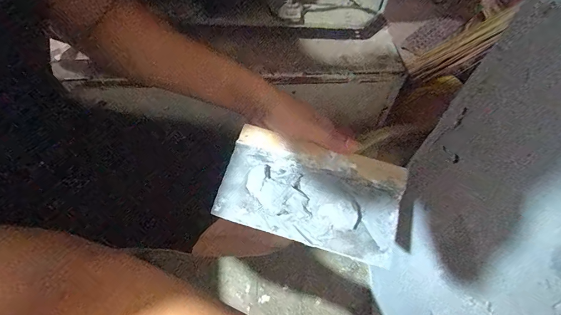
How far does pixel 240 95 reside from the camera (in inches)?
15.52

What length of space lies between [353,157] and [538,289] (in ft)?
0.65

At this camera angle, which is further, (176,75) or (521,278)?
(176,75)

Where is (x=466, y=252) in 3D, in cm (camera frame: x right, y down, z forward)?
(21.3, 10.9, 35.6)

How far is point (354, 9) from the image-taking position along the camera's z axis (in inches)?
19.52

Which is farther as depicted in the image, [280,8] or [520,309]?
[280,8]

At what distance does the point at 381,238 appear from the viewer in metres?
0.33

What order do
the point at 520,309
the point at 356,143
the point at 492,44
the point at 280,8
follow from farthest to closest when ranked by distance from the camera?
1. the point at 492,44
2. the point at 280,8
3. the point at 356,143
4. the point at 520,309

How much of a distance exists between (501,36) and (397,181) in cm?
33.8

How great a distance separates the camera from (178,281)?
0.34 m

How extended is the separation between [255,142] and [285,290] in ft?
1.38

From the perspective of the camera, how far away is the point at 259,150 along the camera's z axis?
0.37 metres

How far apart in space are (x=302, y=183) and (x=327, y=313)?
0.42 meters

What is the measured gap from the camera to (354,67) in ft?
1.59

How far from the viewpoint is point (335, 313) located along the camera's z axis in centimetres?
64.0

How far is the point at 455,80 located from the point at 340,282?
47.9 centimetres

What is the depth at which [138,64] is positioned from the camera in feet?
1.32

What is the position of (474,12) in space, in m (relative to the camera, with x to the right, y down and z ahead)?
(0.474, -0.355, 0.757)

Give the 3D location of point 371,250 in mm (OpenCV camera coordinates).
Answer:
(96, 99, 328)

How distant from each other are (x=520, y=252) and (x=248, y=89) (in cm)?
32.9

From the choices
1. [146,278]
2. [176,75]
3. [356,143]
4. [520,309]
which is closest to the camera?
[520,309]

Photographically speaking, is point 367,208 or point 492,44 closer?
point 367,208

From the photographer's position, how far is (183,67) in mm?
398
